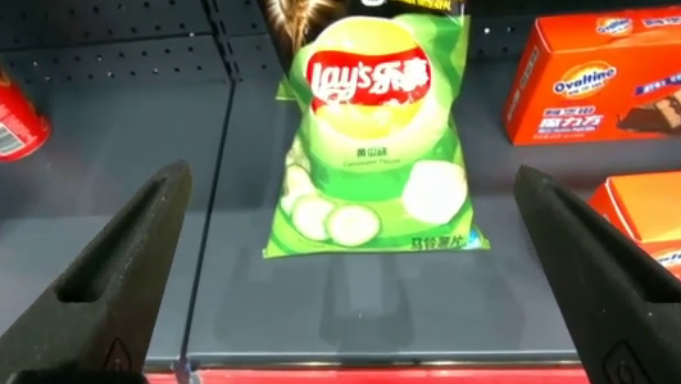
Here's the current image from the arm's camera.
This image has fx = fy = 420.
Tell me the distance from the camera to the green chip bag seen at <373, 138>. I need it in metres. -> 0.262 m
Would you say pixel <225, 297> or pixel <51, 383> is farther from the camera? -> pixel <225, 297>
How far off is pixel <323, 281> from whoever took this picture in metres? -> 0.324 m
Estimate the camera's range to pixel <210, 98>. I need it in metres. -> 0.438 m
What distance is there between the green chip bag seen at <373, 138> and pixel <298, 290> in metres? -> 0.135 m
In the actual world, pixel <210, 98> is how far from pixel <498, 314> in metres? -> 0.338 m
